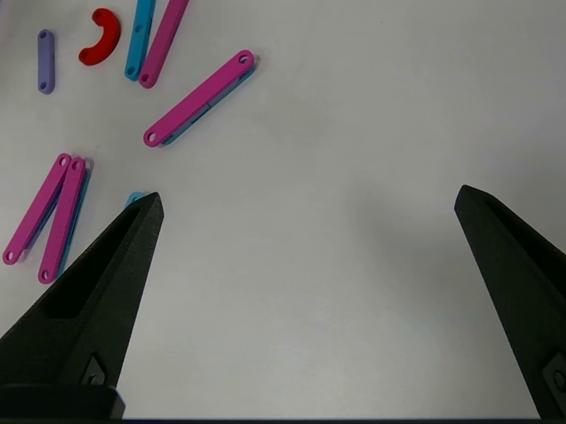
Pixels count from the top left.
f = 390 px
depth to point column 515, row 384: 0.24m
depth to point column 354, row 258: 0.29m
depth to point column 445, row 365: 0.26m
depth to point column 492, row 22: 0.30m
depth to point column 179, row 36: 0.40m
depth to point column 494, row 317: 0.25m
